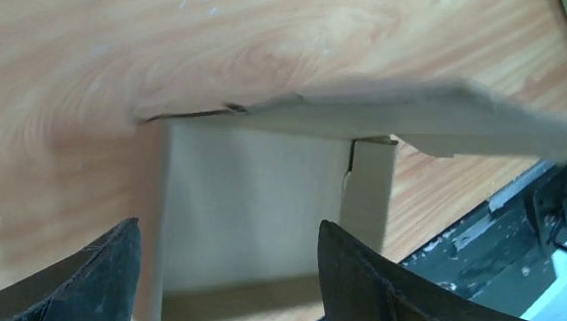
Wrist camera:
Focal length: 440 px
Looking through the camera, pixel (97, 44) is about 20.7cm away.
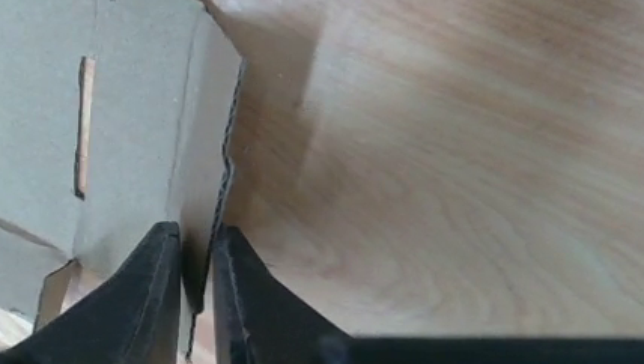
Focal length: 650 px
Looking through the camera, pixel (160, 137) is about 14.8cm away.
